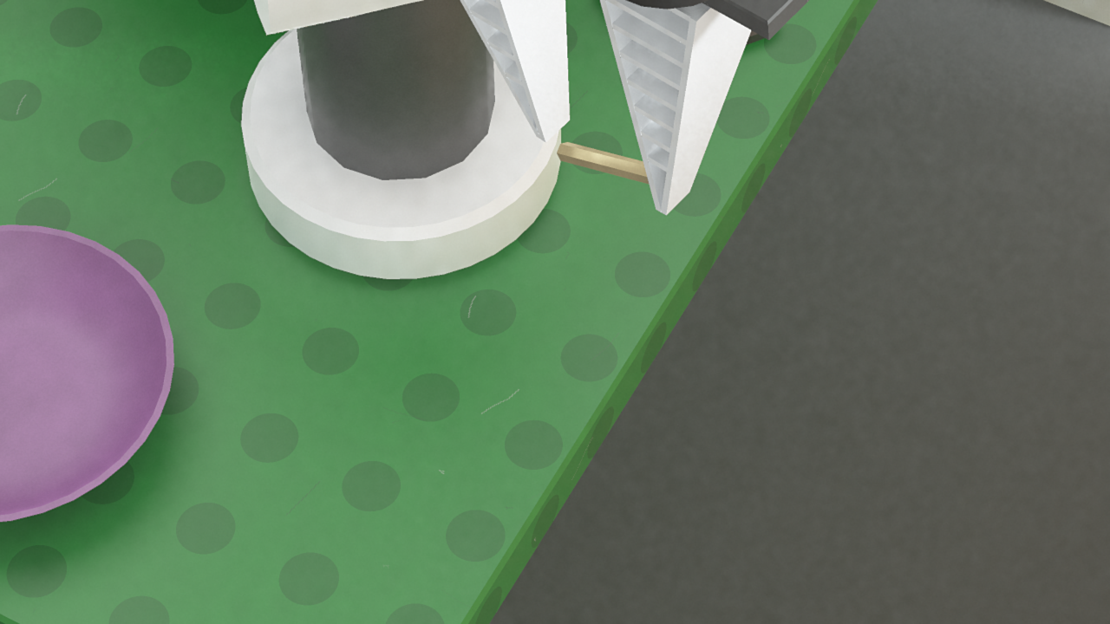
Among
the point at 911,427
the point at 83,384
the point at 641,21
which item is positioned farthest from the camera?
the point at 911,427

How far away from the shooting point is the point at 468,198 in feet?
3.68

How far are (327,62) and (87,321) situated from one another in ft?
0.50

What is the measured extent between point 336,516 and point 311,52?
0.18m

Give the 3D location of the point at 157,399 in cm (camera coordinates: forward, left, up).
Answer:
(107.7, 15.8, -3.5)

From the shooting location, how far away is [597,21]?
1.22 meters

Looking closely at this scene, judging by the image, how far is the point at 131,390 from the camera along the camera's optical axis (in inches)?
43.20

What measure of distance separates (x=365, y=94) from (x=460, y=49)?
0.04m

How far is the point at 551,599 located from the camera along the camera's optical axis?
5.772ft

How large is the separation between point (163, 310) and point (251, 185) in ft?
0.29

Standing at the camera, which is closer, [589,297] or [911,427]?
[589,297]

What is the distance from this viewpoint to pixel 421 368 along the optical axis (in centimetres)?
111.5

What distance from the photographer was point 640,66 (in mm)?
639

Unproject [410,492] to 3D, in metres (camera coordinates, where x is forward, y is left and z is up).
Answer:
(1.082, 0.058, -0.072)

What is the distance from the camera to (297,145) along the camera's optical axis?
3.730ft

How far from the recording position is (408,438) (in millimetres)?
1096

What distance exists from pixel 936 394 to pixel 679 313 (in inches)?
28.40

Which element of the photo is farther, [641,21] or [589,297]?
[589,297]

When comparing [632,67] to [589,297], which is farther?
[589,297]

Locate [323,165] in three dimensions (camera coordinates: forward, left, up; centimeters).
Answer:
(113.1, 9.7, 6.1)

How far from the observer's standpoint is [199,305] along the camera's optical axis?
113.3cm

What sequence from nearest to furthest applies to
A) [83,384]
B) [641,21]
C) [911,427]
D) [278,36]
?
[641,21], [83,384], [278,36], [911,427]

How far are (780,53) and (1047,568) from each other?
0.67 meters
